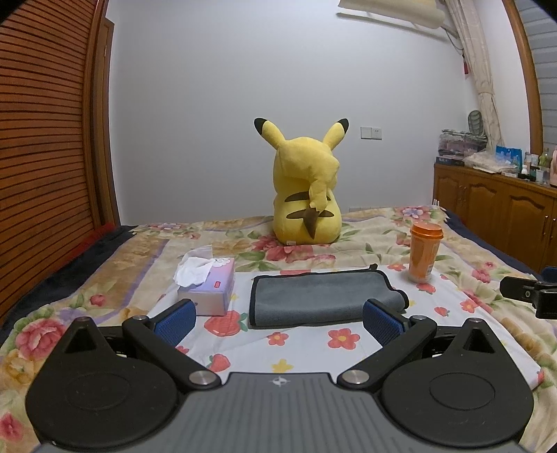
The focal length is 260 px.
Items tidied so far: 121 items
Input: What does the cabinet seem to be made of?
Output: The cabinet seems to be made of wood.
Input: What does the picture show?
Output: A gripper faces a floral-covered bed holding a folded dark cloth, a tissue box, an orange container and a yellow plush toy seen from behind.
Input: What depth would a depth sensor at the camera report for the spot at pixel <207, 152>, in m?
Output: ~1.66 m
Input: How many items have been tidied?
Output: 121 items
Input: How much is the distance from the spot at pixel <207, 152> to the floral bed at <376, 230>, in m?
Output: ~1.26 m
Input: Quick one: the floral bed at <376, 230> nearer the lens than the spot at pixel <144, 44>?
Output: yes
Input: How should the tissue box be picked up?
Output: Gently, by its sides
